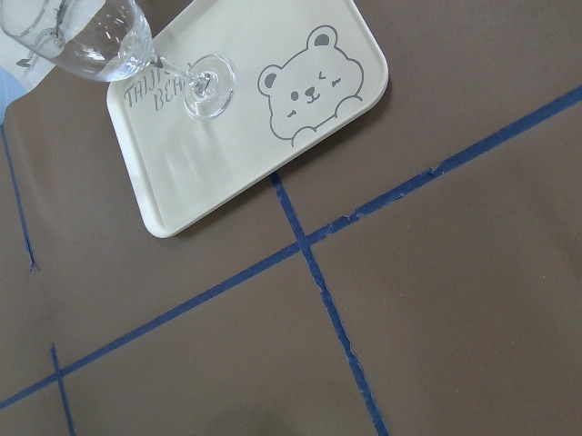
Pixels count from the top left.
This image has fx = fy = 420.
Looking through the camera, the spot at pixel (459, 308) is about 32.6 centimeters away.
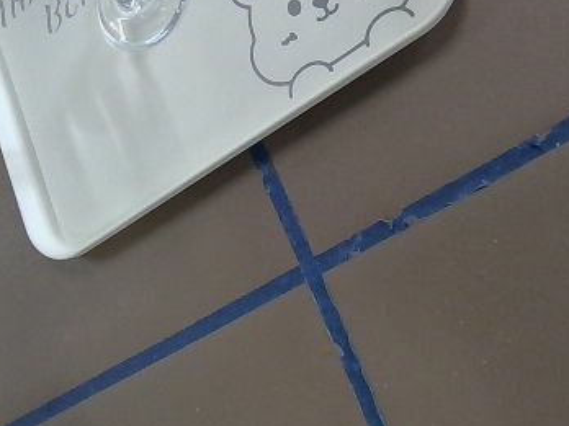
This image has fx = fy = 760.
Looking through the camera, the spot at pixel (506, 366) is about 34.6 centimeters away.
